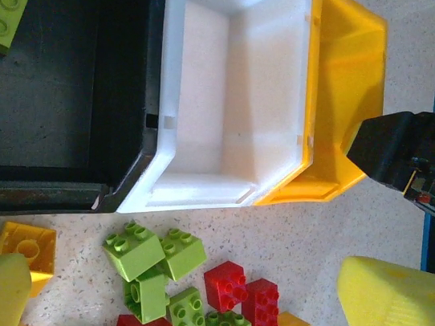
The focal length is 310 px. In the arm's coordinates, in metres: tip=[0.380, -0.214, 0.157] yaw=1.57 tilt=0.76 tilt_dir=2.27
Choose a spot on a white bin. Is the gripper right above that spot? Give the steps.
White bin: pixel (242, 84)
Spot straight below the gripper: (76, 212)
Error right in the image: about 0.141 m
Error up in the image: about 0.092 m
Image right, in the arm's axes = (cos(yaw), sin(yaw)) = (cos(1.57), sin(1.57)) = (0.001, 1.000)
Image up, in the arm's axes = (-sin(yaw), cos(yaw)) = (-1.000, 0.001)
Move = error right * image right + error up * image up = 0.141 * (0.001, 1.000) + 0.092 * (-1.000, 0.001) = (-0.092, 0.141) m
Target = tip + move = (0.380, -0.214) + (-0.092, 0.141) = (0.288, -0.073) m
Length of the move = sqrt((-0.092)^2 + 0.141^2) = 0.168 m
Lined up (within 0.02 m)? 0.168 >= 0.02, so no
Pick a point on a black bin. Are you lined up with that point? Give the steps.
Black bin: pixel (41, 108)
Spot straight below the gripper: (76, 212)
Error right in the image: about -0.012 m
Error up in the image: about 0.063 m
Image right, in the arm's axes = (cos(yaw), sin(yaw)) = (cos(1.57), sin(1.57)) = (0.001, 1.000)
Image up, in the arm's axes = (-sin(yaw), cos(yaw)) = (-1.000, 0.001)
Move = error right * image right + error up * image up = -0.012 * (0.001, 1.000) + 0.063 * (-1.000, 0.001) = (-0.063, -0.012) m
Target = tip + move = (0.380, -0.214) + (-0.063, -0.012) = (0.317, -0.226) m
Length of the move = sqrt((-0.063)^2 + (-0.012)^2) = 0.064 m
Lined up (within 0.02 m)? 0.064 >= 0.02, so no
